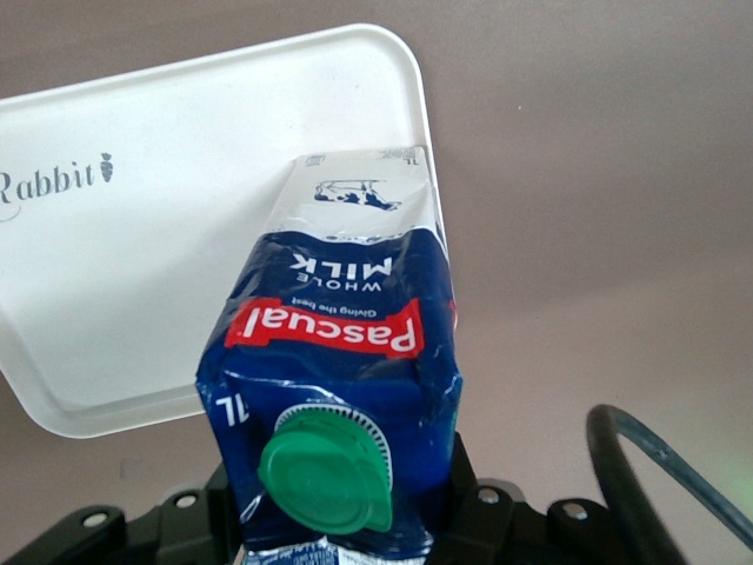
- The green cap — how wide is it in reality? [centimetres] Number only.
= 3.2
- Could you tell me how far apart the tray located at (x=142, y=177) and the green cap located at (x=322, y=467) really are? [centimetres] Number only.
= 23.6
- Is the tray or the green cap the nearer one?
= green cap
